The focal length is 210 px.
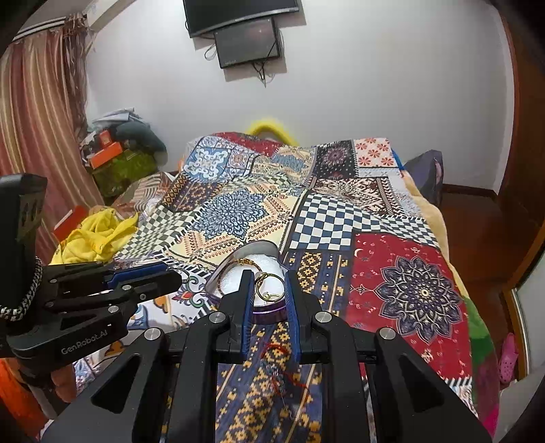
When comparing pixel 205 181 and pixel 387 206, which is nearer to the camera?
pixel 387 206

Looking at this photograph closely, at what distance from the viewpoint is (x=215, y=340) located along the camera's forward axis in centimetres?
6.6

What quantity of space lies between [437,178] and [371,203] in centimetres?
100.5

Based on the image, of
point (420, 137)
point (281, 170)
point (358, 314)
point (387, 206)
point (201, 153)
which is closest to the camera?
point (358, 314)

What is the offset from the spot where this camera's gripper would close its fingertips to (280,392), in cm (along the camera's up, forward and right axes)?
(-10.5, 0.8, 1.1)

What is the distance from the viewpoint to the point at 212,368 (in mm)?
55

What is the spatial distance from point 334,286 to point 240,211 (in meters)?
0.198

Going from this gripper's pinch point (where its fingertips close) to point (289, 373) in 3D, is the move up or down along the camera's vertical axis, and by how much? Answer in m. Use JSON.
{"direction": "down", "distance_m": 0.093}

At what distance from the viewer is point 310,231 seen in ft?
1.000

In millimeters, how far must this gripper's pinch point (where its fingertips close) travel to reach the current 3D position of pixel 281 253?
161

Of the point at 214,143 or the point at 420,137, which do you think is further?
the point at 420,137

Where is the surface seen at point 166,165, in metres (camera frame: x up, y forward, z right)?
(0.543, 1.694, -0.894)

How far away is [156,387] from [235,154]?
63.7cm

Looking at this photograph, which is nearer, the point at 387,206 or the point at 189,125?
the point at 387,206

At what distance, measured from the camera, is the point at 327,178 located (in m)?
0.582

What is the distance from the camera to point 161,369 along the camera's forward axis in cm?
5.3

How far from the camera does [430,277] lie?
193 mm

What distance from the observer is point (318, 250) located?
0.272 metres

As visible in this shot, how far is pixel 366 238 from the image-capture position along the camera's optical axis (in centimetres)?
27.1

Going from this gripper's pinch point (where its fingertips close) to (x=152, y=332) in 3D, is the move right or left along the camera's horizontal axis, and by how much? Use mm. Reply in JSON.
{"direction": "left", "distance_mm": 43}

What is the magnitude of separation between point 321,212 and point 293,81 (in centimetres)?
116.4

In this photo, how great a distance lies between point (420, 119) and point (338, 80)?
24.36 inches

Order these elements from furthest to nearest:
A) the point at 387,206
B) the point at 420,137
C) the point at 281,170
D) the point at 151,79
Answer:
the point at 151,79
the point at 420,137
the point at 281,170
the point at 387,206

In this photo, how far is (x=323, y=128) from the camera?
48.98 inches

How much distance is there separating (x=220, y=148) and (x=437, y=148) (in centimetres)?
146.7

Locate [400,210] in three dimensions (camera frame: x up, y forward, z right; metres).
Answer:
(0.030, 0.364, 0.274)

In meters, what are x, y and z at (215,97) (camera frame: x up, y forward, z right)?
(0.892, 1.251, -0.354)
